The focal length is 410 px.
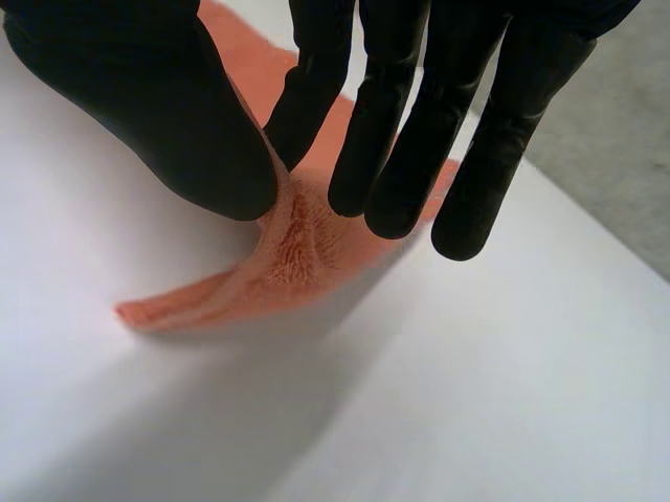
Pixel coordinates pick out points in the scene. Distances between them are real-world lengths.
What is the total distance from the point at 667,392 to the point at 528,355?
0.184m

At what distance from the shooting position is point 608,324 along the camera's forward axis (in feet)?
1.404

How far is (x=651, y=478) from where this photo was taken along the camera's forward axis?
1.050ft

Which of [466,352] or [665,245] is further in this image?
[665,245]

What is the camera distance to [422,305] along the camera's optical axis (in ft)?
1.026

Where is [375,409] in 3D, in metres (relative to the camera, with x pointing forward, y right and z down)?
(0.250, 0.027, 0.099)

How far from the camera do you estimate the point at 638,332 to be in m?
0.450

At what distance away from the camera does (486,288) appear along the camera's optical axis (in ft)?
1.183

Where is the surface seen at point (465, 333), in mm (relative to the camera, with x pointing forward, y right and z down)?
(317, 103, 66)

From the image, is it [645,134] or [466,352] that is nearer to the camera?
[466,352]

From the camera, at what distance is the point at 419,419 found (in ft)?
0.853

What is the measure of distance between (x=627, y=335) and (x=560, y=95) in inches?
14.16

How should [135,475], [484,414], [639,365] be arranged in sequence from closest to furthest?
[135,475], [484,414], [639,365]

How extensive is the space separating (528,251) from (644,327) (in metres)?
0.172

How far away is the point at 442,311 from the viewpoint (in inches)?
12.53

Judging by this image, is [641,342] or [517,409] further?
[641,342]

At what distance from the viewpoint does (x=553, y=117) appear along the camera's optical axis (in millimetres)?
618

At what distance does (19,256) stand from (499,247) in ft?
1.284

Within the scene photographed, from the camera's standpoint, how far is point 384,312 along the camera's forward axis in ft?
0.961

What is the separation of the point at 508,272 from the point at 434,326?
5.18 inches

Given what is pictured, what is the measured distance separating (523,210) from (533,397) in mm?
269

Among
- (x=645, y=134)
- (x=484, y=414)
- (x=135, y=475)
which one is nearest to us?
(x=135, y=475)

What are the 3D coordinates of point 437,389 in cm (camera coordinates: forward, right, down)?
(27.7, 7.1, 9.6)
